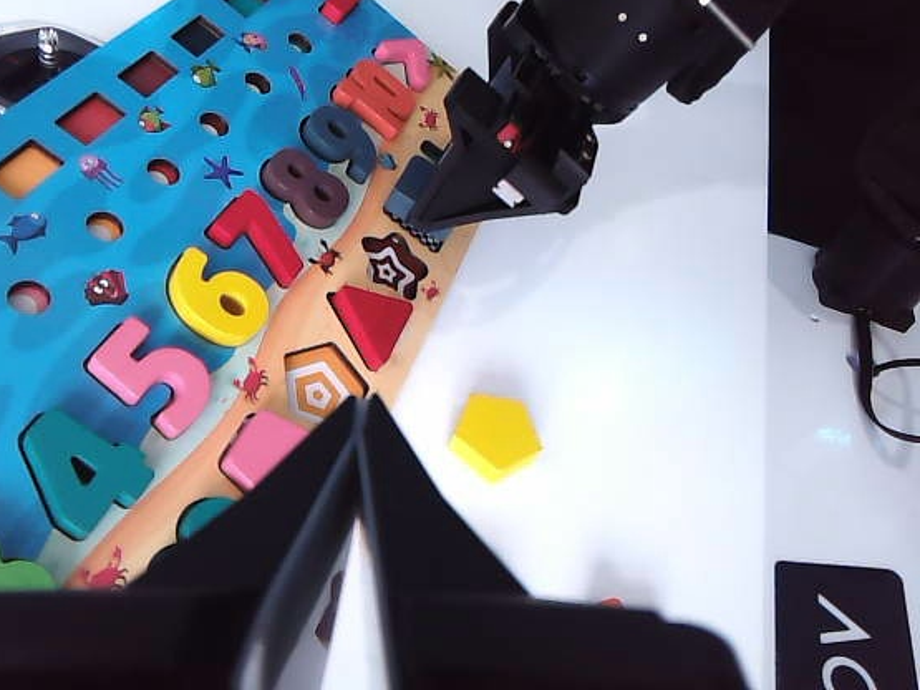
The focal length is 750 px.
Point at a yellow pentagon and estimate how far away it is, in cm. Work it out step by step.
Location: (494, 437)
Opposite edges: (464, 409), (529, 460)
Size in pixels = √((529 − 464)² + (460 − 409)²) = 83 px
Real size ≈ 3.3 cm
Distance from the camera = focal length × real size ÷ size in pixels = 750 × 3.3 ÷ 83 = 29.8 cm
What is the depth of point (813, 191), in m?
0.56
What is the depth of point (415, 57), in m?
0.43
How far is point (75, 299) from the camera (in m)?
0.26
